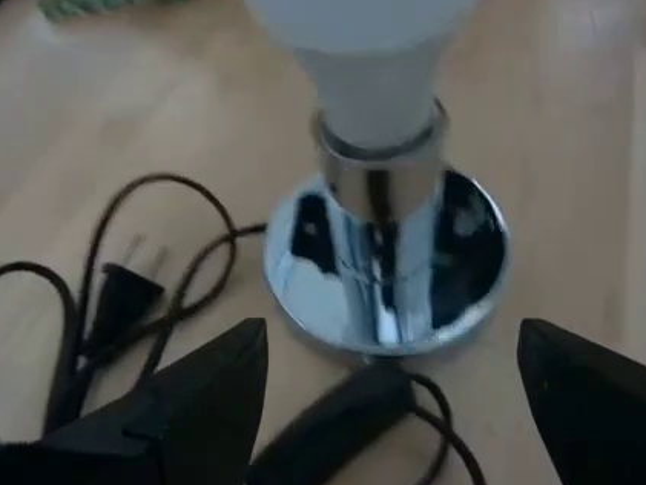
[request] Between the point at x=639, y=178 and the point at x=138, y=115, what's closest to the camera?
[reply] The point at x=639, y=178 is closest.
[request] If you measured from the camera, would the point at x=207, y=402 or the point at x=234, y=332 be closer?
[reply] The point at x=207, y=402 is nearer the lens.
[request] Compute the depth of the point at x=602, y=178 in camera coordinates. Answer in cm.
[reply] Depth: 21.9 cm.
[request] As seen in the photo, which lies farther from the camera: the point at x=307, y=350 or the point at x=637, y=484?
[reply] The more distant is the point at x=307, y=350.
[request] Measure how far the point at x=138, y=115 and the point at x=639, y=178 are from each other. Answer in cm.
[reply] I get 26.7 cm.
